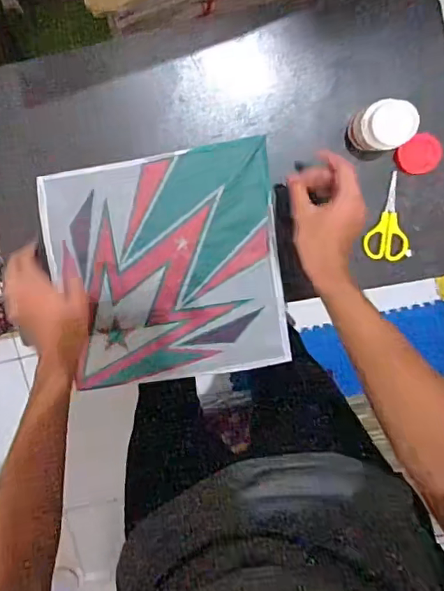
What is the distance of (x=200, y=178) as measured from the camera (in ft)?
2.177

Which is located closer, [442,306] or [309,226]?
[309,226]

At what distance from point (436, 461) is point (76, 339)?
38.5 cm

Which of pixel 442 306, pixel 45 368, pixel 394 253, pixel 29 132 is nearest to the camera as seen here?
pixel 45 368

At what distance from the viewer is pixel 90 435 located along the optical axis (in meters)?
1.728

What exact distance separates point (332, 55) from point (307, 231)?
0.237 metres

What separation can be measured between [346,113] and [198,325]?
344 millimetres

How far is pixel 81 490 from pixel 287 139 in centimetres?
142.4

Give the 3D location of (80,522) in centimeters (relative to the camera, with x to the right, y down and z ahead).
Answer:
(-46.3, 71.7, 164.3)

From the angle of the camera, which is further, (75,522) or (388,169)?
(75,522)

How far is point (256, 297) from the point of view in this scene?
70.2 centimetres

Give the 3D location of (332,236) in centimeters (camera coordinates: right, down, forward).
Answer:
(12.1, -7.1, 59.5)

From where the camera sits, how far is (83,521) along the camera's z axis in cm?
164.3

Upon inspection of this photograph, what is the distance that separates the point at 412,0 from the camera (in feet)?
2.091

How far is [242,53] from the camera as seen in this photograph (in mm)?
624

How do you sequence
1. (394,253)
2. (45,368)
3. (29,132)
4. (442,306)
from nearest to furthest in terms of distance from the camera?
(45,368)
(29,132)
(394,253)
(442,306)

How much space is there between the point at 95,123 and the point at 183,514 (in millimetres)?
501

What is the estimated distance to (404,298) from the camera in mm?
1520

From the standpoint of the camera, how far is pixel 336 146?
2.193ft

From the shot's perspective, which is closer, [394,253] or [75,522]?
[394,253]

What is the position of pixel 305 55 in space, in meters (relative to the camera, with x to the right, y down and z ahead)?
(0.104, -0.309, 0.629)

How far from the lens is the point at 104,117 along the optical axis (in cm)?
64.9

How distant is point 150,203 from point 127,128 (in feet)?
0.359
